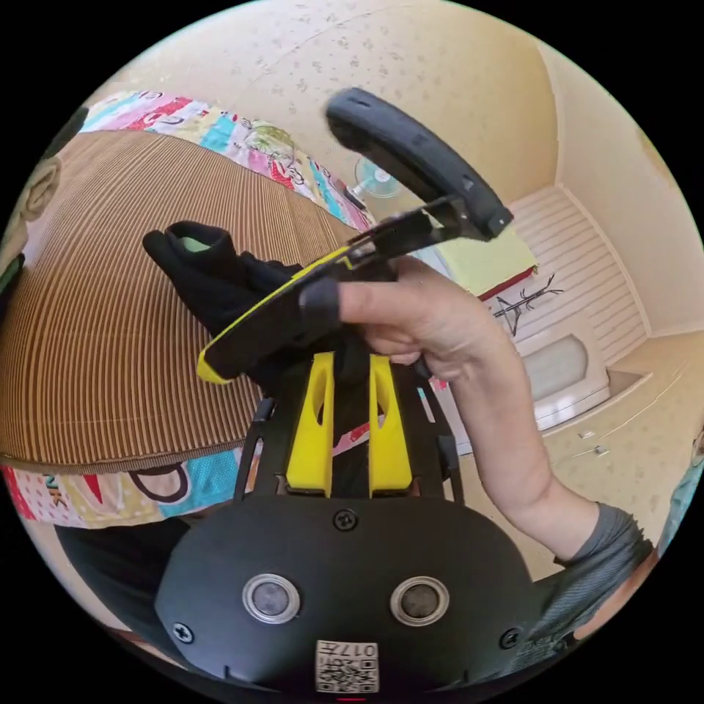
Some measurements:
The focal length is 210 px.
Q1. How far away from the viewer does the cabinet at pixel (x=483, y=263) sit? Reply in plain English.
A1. Around 1.861 m.

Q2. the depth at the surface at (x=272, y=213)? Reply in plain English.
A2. Approximately 0.495 m.

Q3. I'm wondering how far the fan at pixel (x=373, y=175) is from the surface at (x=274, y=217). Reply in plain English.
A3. 1.144 m or so.

